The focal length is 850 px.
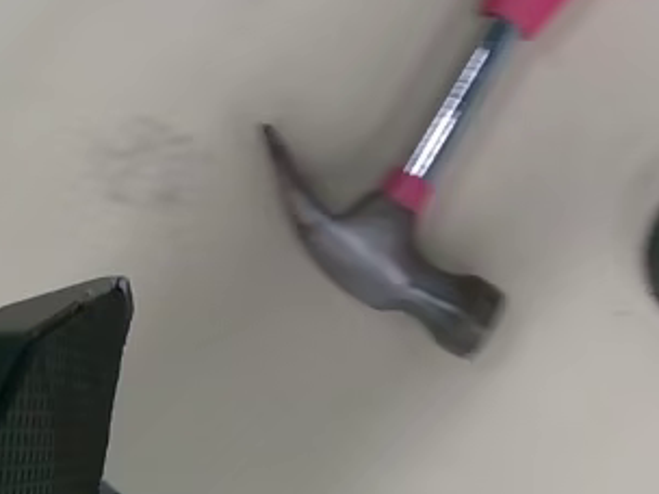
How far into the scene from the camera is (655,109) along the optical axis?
209mm

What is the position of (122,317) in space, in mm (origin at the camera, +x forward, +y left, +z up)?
(104, 25, -8)

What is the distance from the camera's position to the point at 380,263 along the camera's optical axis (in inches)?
7.96

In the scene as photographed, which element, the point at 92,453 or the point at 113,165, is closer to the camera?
the point at 92,453

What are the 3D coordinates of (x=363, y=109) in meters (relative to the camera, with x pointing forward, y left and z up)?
(0.214, -0.009, 0.035)

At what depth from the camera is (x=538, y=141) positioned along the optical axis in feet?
0.692

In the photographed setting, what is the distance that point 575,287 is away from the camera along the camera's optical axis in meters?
0.212

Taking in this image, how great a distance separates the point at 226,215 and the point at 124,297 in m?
0.113

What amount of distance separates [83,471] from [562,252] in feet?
0.495

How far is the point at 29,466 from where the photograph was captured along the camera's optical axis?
7.2 centimetres

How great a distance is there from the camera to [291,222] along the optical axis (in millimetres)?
216

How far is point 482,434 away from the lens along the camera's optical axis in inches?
8.49

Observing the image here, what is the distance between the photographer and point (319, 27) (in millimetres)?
213

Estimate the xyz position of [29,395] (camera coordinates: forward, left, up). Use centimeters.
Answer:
(7.3, 2.6, -1.3)

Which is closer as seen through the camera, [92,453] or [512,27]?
[92,453]

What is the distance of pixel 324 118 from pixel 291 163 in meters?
0.015

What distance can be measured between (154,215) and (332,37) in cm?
6.4

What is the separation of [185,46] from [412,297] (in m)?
0.085

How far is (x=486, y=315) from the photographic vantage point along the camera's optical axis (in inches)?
7.92

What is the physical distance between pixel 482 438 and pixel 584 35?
104mm
